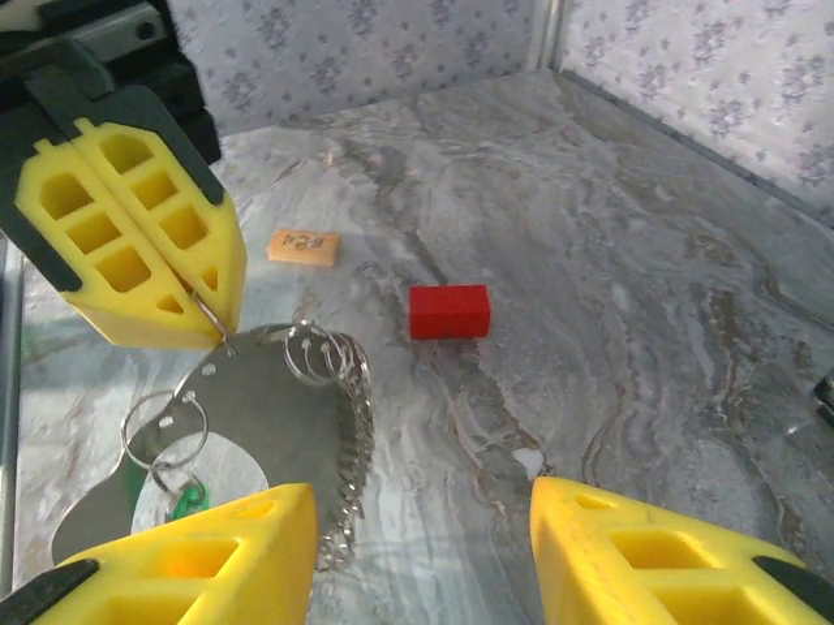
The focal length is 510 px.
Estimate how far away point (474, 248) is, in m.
0.472
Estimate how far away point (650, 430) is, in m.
0.339
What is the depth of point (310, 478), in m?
0.163
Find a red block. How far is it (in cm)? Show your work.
Location: (456, 311)
Edges: (409, 313), (490, 310)
Apparent size = √((490 - 409)² + (313 - 310)²) = 81 px
Real size ≈ 5.9 cm
Depth = focal length · real size / apparent size = 510 · 5.9 / 81 = 37.1 cm
